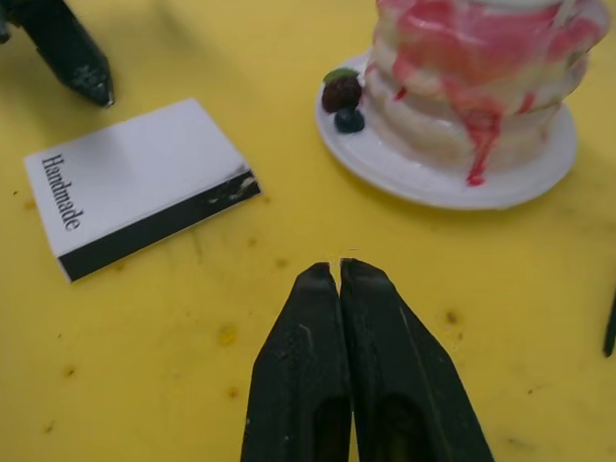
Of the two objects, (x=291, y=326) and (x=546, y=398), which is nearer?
(x=291, y=326)

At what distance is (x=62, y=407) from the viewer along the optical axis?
12.4 centimetres

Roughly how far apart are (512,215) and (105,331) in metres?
0.170

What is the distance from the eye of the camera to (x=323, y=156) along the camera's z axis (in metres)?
0.192

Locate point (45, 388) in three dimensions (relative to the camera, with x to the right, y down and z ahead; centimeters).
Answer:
(-8.7, 5.2, 12.8)

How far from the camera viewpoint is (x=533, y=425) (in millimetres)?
120

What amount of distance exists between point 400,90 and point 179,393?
138 mm

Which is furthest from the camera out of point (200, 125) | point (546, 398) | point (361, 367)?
point (200, 125)

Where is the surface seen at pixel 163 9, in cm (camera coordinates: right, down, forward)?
(-10.5, -16.1, 28.3)

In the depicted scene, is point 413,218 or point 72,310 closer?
point 72,310

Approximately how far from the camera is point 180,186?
170 mm

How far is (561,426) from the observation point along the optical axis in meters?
0.120

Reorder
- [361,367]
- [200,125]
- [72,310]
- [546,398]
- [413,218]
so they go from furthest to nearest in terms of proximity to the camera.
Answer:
[200,125]
[413,218]
[72,310]
[546,398]
[361,367]

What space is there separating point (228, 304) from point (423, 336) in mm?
92

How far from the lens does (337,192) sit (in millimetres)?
178

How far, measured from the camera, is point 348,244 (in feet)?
0.529

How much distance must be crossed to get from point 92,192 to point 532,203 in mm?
193

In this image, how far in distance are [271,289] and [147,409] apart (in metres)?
0.057

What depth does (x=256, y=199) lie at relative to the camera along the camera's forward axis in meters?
0.176

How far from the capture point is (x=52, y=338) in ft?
0.454

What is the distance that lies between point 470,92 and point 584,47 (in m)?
0.038

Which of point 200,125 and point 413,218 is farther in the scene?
point 200,125

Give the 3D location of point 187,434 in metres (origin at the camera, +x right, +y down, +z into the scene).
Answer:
(-0.037, 0.062, 0.119)
